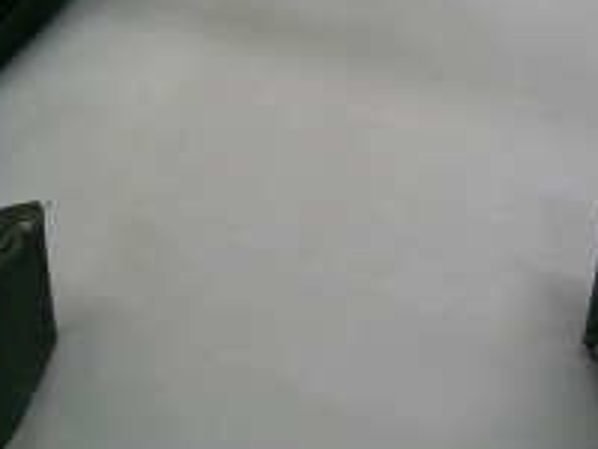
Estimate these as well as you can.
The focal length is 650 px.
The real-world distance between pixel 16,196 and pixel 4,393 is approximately 0.042 m.
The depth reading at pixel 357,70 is 0.127 m.
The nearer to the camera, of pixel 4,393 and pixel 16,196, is pixel 4,393.
